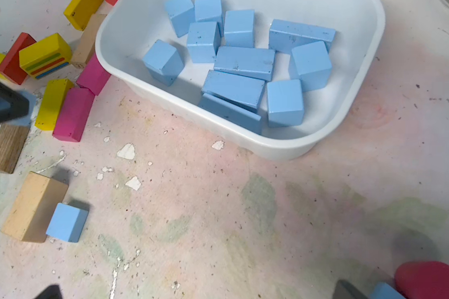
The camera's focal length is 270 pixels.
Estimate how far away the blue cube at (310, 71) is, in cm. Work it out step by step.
Actual size ≈ 4.1 cm
Edges: (304, 45), (315, 89)
Size in pixels = √((315 − 304)² + (89 − 45)²) = 45 px
Distance = focal length × actual size ÷ size in pixels = 270 × 4.1 ÷ 45 = 24.6 cm
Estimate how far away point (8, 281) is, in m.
0.276
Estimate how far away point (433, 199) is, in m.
0.218
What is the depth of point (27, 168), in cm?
32.3
